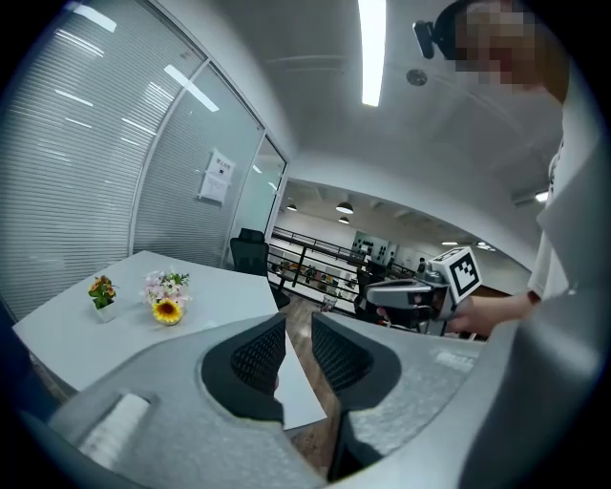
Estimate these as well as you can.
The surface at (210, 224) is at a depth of 1.39 m.
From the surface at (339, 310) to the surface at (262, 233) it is 1.83 m.
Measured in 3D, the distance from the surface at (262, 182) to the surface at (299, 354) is 2.33 m.
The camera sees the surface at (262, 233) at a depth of 1.89 m.
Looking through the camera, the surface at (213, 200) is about 1.32 m away.
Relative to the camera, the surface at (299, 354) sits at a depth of 1.27 m.
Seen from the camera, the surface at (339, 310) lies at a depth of 2.34 m.
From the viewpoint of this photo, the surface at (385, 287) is 0.22 m away.
